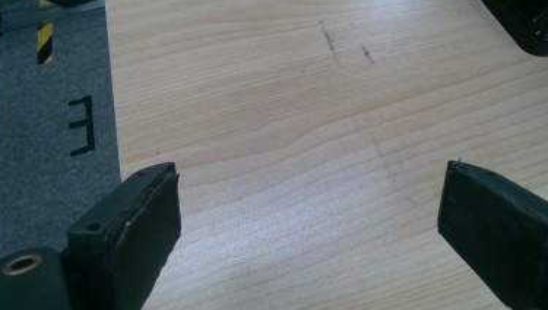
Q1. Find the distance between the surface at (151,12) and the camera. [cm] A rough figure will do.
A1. 24 cm.

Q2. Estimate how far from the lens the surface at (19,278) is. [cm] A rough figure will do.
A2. 6 cm.

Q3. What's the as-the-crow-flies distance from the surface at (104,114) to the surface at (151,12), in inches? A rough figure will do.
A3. 32 in.

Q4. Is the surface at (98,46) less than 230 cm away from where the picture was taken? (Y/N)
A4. Y.

